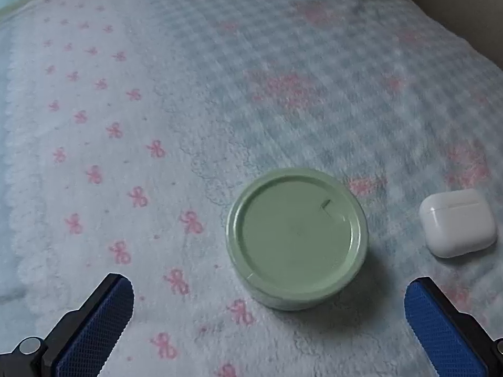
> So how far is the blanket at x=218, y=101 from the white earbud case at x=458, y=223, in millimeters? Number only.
187
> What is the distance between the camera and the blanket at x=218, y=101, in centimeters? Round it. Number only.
23
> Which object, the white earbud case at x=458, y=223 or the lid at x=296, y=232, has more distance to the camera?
white earbud case
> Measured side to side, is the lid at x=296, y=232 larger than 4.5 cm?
Yes
